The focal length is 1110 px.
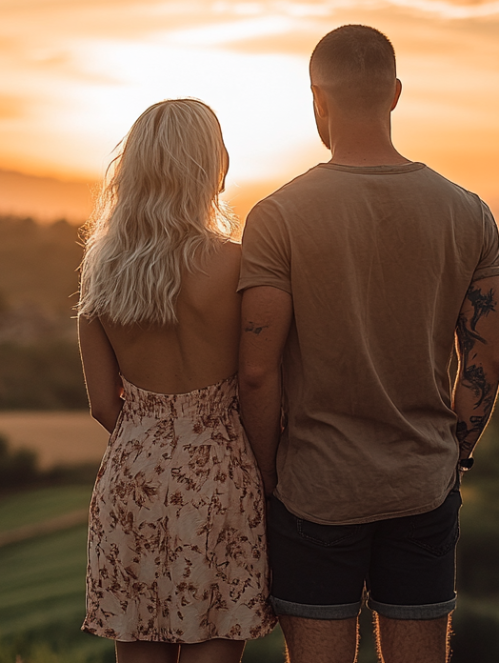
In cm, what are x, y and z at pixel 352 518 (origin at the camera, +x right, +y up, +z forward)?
(26, -47, 276)

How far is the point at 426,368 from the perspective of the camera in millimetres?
2862

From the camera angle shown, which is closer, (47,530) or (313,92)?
(313,92)

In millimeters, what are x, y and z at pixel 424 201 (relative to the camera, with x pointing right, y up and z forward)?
(441, 327, 2834)

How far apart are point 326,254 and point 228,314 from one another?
1.04ft

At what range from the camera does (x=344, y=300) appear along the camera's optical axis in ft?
9.12

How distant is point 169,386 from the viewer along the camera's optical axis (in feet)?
9.73

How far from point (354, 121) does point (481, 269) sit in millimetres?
514

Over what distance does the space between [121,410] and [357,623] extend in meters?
0.88

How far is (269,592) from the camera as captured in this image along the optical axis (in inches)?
116

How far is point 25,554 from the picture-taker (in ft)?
156

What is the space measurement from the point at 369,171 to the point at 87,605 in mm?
1366

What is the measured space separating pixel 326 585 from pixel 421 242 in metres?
0.91

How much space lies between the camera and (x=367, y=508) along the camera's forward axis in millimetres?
2757

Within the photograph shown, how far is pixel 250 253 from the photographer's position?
2.82m

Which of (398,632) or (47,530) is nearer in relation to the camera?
(398,632)

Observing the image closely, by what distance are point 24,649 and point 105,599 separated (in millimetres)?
14699

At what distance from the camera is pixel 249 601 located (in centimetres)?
290

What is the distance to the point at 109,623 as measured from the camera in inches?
115

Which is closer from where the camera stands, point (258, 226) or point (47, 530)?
point (258, 226)

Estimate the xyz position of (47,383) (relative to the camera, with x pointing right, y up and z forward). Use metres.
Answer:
(-13.98, -3.60, 76.72)
